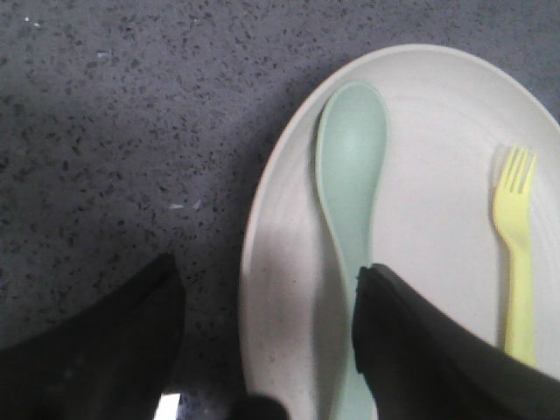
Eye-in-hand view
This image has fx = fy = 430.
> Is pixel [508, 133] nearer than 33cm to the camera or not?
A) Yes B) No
A
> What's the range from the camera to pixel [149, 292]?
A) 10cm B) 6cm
A
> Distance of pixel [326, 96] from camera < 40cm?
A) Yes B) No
A
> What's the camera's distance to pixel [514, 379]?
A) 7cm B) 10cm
A
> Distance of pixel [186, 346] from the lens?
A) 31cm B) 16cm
B
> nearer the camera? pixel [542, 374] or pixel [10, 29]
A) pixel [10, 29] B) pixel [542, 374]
B
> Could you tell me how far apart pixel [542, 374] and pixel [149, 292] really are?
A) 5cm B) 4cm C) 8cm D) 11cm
C
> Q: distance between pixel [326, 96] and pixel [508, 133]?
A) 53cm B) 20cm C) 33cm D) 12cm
D
